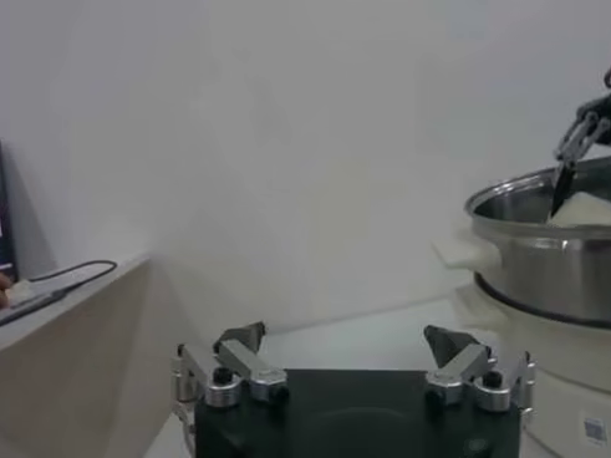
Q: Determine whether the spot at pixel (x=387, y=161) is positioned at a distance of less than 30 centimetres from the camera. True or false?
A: False
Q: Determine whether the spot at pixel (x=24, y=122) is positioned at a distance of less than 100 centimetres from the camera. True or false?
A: True
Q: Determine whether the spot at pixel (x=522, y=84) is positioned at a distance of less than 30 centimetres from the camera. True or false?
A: False
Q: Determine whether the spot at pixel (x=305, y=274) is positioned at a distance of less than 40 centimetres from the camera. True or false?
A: False
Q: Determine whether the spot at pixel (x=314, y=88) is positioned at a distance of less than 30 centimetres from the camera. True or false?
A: False
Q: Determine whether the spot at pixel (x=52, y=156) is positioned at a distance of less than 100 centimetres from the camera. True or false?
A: True
